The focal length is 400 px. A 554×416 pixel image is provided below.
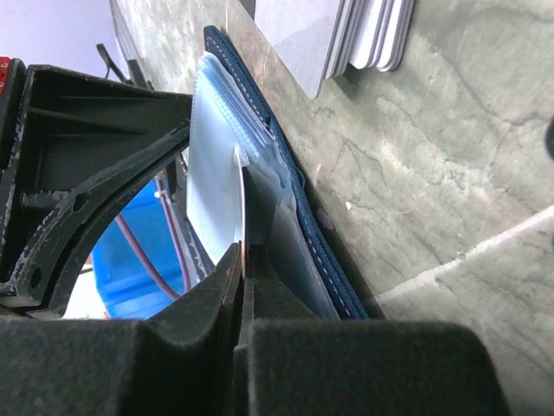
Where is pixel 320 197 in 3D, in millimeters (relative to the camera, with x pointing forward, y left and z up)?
(115, -12, 3)

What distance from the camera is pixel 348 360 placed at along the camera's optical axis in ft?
0.10

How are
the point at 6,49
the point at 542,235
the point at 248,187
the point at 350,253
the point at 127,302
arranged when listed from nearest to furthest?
1. the point at 542,235
2. the point at 350,253
3. the point at 248,187
4. the point at 127,302
5. the point at 6,49

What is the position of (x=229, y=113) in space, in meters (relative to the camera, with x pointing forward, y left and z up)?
(0.145, 0.017, 0.034)

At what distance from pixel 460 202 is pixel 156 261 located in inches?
20.19

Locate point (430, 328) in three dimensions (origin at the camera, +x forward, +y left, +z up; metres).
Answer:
(0.033, -0.013, -0.010)

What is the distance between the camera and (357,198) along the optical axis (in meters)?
0.10

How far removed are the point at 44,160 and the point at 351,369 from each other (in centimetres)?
17.5

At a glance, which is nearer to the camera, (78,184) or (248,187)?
(248,187)

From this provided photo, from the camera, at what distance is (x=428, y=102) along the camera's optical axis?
0.07 meters

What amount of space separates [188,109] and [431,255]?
0.15 metres

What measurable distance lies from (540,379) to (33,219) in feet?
0.53

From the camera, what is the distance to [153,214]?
1.923ft

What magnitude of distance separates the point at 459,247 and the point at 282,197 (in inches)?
2.59

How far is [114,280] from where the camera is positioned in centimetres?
51.2

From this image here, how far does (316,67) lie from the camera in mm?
81

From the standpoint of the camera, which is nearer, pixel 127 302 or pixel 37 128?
pixel 37 128

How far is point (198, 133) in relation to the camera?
0.556 feet

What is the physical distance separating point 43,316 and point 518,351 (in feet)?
0.56

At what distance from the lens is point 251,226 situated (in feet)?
0.47

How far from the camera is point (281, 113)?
0.12 m

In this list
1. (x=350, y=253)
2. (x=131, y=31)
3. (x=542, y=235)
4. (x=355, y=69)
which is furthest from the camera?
(x=131, y=31)

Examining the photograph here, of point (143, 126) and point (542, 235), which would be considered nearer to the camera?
point (542, 235)
